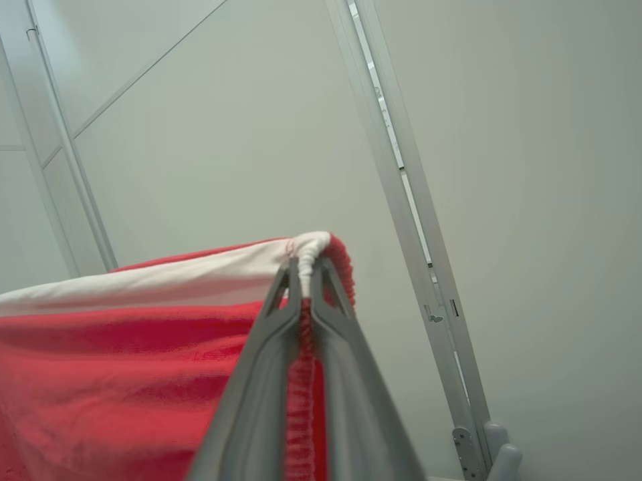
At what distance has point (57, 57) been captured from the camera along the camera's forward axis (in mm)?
1009

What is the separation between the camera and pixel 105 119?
0.969 m

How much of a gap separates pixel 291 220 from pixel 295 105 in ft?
0.775

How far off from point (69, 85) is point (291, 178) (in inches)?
36.29

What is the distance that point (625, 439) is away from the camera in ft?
1.730

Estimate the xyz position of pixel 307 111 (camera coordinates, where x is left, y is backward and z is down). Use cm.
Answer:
(2.7, -64.4, -25.1)

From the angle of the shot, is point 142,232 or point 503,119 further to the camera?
point 142,232

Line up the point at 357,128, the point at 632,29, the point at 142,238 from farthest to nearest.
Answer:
the point at 142,238, the point at 357,128, the point at 632,29

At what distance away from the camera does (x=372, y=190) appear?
619 mm

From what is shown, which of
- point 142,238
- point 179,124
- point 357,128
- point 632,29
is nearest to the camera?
point 632,29

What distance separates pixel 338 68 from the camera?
599 mm

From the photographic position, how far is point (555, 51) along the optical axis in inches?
18.31

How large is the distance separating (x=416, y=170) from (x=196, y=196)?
0.550m

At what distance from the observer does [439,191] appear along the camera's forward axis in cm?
57.3

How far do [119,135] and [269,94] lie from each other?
0.578 meters

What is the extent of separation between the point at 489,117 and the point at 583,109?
115mm

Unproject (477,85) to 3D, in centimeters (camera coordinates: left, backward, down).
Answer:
(-23.7, -51.6, -23.7)

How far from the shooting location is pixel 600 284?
1.642ft

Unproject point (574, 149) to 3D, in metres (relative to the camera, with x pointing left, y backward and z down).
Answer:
(-0.354, -0.479, -0.127)

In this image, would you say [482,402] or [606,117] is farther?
[482,402]

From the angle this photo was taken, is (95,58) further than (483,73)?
Yes

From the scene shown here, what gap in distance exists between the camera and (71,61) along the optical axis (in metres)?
1.001

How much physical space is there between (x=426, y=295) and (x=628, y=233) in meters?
0.295
